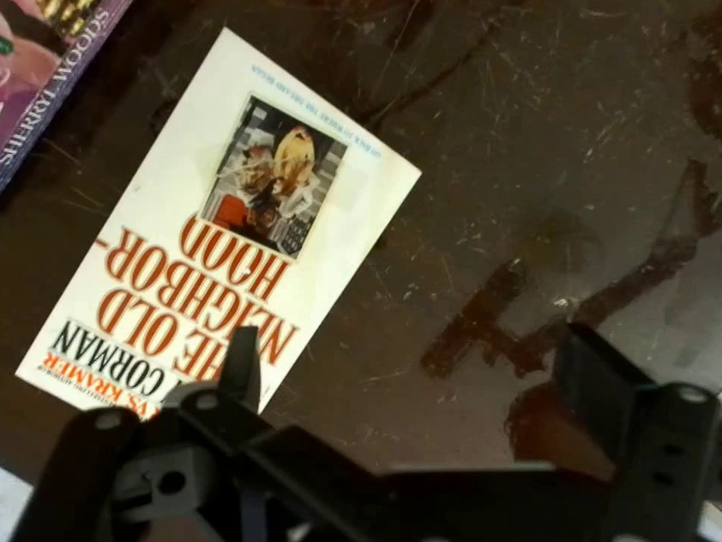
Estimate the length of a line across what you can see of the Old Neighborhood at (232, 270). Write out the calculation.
Actual size ≈ 11.2 cm
Opposite edges: (119, 201), (319, 324)
Size in the image = √((319 - 119)² + (324 - 201)²) = 235 px
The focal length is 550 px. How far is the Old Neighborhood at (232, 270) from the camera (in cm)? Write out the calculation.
Depth = focal length · actual size / size in the image = 550 · 11.2 / 235 = 26.2 cm
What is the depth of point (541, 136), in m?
0.275
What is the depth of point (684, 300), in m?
0.307
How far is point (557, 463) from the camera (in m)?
0.325
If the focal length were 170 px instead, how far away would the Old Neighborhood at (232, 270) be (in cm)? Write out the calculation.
Depth = focal length · actual size / size in the image = 170 · 11.2 / 235 = 8.1 cm
